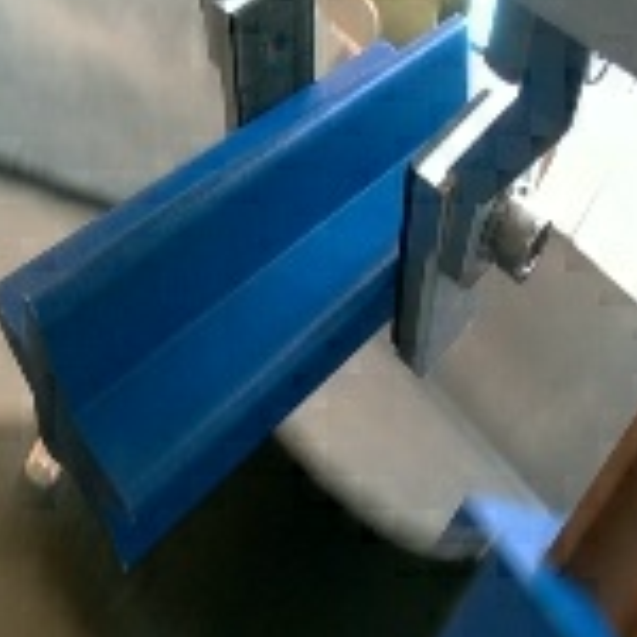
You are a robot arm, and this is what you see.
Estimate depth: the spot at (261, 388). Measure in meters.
0.105 meters
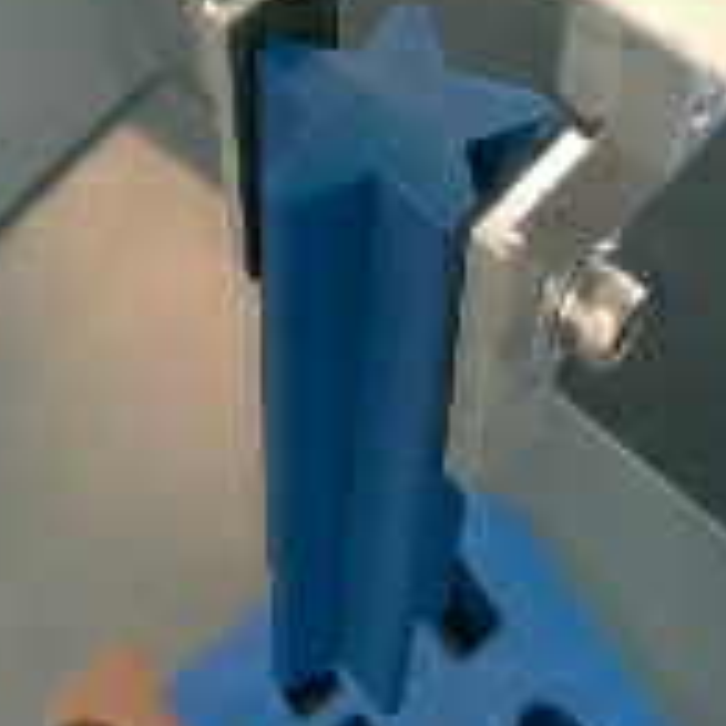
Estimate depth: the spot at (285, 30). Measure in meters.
0.135 meters
